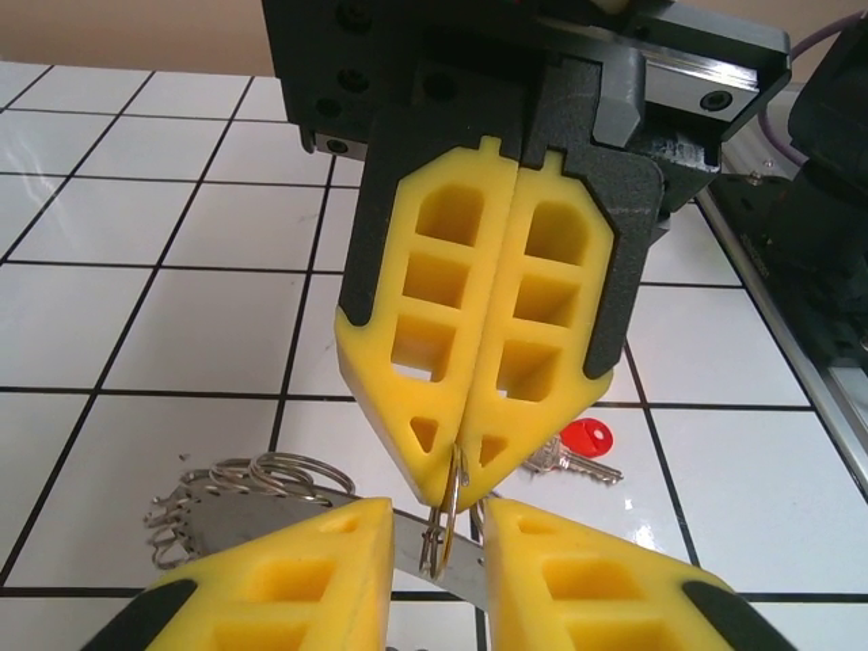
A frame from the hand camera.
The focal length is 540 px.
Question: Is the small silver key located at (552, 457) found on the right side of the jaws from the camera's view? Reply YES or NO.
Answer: YES

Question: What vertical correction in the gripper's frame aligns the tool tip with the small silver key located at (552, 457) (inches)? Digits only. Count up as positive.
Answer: -4.2

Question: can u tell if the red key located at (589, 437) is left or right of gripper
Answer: right

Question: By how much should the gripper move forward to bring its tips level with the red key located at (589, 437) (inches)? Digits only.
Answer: 6.2

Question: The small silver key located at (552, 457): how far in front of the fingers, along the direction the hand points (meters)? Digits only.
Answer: 0.144

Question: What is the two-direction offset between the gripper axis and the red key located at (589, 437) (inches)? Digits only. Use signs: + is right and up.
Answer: [3.2, -4.0]

